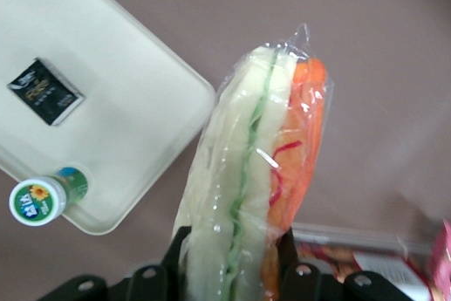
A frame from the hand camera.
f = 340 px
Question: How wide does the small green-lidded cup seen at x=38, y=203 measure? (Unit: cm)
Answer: 5.1 cm

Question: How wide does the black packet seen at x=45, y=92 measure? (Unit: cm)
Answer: 7.5 cm

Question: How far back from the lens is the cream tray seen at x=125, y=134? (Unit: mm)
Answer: 461 mm

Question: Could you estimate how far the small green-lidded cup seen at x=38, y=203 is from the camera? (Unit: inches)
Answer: 14.9 in

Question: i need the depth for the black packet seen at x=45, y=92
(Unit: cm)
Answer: 42.2 cm

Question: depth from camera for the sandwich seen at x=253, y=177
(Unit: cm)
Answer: 14.1 cm

